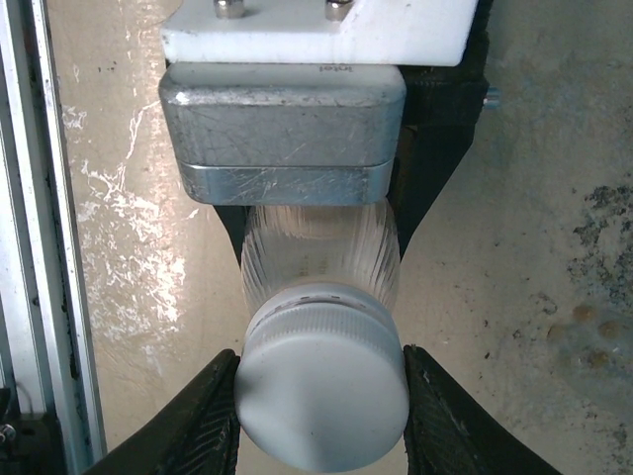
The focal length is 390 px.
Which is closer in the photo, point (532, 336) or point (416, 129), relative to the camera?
point (416, 129)

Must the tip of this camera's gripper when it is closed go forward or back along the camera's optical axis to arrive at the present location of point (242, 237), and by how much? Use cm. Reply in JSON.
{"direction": "forward", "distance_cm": 5.7}

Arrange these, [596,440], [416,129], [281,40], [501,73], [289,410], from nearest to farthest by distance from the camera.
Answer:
[281,40]
[289,410]
[416,129]
[501,73]
[596,440]

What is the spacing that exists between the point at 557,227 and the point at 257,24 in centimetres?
28.6

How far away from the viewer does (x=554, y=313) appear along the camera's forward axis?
0.963 ft

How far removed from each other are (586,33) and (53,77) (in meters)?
0.365

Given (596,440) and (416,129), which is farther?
(596,440)

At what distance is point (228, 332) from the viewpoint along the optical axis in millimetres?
300

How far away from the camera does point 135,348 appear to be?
30.4cm

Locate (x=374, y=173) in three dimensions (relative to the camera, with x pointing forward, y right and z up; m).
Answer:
(0.071, 0.010, 0.011)

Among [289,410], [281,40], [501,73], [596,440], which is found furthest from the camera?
[596,440]

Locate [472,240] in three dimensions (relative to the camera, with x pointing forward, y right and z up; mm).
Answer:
(284, 114, -4)

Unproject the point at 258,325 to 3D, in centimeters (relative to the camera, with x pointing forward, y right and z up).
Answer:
(9.0, -1.3, -2.1)

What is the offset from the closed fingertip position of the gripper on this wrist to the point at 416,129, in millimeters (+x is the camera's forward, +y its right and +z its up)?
(31, 31, 67)

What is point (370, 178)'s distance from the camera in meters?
0.071

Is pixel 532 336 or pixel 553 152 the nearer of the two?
pixel 553 152

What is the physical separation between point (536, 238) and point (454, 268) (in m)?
0.063

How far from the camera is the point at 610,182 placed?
27.4cm

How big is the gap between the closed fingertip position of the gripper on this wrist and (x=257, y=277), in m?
0.035

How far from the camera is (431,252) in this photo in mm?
286

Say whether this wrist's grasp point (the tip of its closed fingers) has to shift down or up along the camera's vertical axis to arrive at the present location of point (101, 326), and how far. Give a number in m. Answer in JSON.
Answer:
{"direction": "down", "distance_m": 0.038}

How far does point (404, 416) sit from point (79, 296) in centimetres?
29.9

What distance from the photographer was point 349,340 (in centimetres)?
8.1

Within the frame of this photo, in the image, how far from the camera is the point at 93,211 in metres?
0.284

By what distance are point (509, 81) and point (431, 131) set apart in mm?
181

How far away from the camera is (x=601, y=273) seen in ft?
0.942
